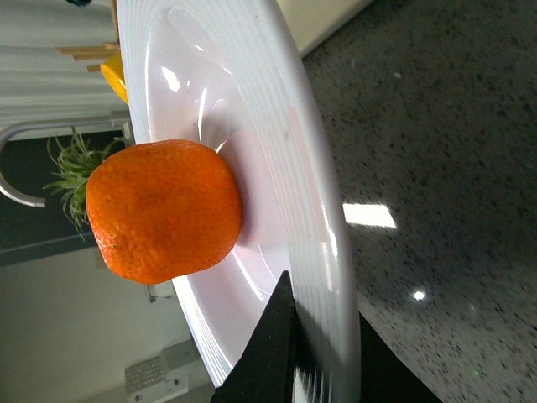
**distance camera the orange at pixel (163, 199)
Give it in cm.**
Approximately 13.8 centimeters.

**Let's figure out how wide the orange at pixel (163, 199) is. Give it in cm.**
roughly 6.4 centimeters

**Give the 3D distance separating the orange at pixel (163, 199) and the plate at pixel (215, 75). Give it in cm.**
Roughly 6.0 centimeters in a straight line.

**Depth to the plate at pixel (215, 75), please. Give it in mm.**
It's about 148 millimeters away.

